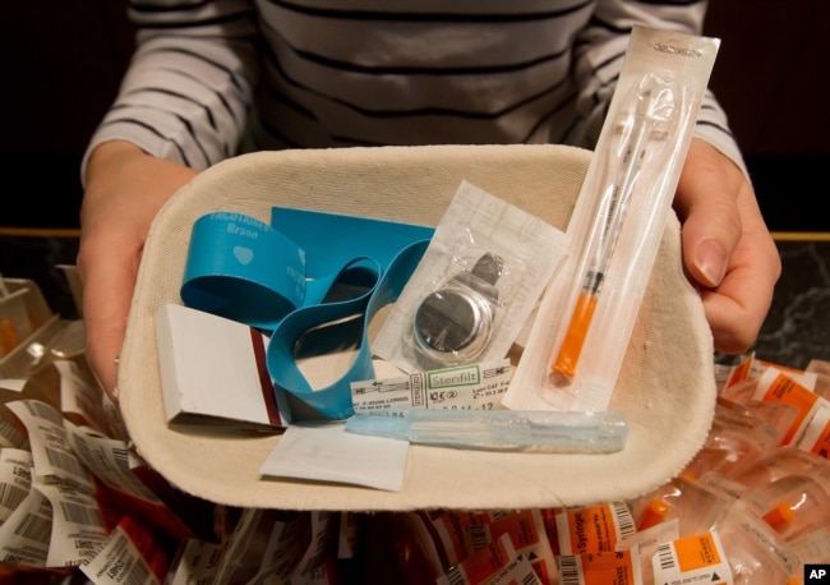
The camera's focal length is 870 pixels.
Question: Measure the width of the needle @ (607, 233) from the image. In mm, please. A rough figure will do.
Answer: approx. 11 mm

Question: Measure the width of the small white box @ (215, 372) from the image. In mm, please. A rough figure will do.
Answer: approx. 49 mm

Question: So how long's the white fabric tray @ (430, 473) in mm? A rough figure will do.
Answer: approx. 225 mm

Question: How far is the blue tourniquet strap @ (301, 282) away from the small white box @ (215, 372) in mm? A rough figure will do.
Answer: approx. 73 mm

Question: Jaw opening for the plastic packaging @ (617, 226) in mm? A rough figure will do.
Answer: approx. 38 mm

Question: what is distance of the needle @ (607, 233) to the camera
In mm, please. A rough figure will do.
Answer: approx. 370 mm

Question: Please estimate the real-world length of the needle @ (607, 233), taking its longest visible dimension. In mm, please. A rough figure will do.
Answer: approx. 127 mm

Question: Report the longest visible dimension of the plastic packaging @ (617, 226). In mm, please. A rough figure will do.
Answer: approx. 168 mm

